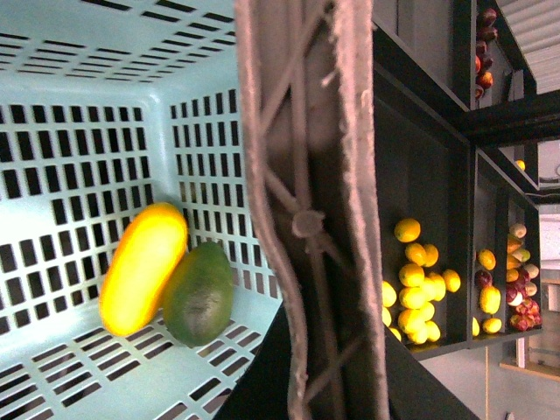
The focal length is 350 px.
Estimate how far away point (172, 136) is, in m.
0.318
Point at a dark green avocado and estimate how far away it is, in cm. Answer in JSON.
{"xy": [199, 293], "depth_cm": 28.1}
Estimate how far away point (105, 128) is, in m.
0.293
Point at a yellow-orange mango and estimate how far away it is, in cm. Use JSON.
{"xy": [144, 267], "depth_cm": 27.7}
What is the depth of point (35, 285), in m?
0.273
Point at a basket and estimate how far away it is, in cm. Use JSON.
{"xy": [80, 157], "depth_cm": 28.1}
